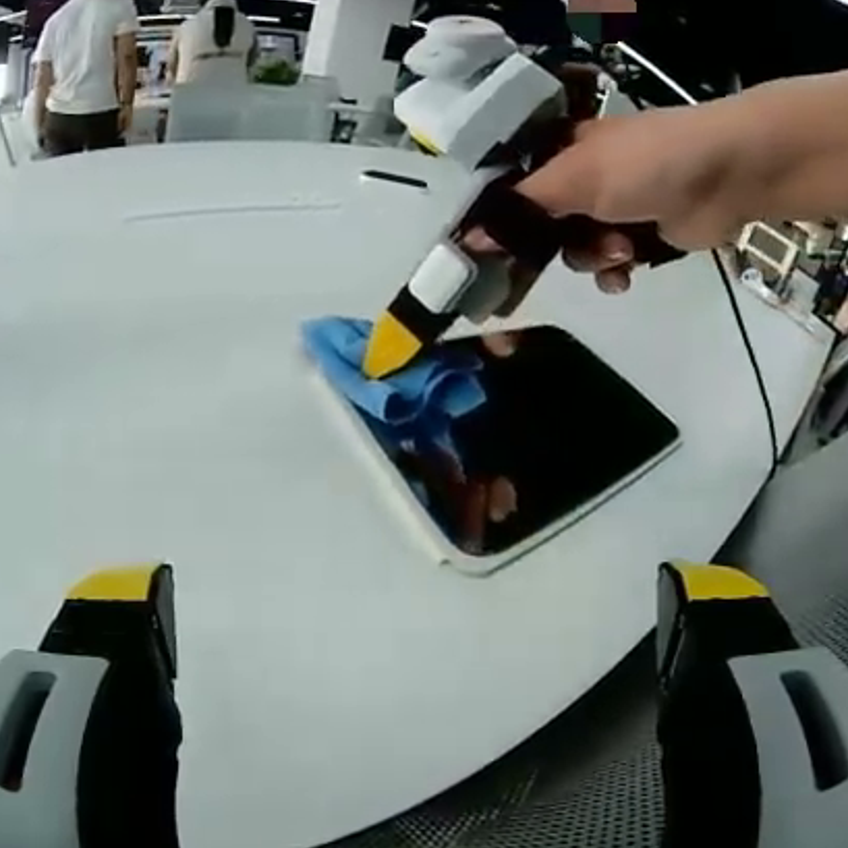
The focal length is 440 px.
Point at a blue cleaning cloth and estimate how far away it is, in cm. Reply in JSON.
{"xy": [409, 407], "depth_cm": 24.9}
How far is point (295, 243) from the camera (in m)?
0.465
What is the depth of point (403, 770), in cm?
12.2
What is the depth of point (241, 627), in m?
0.155
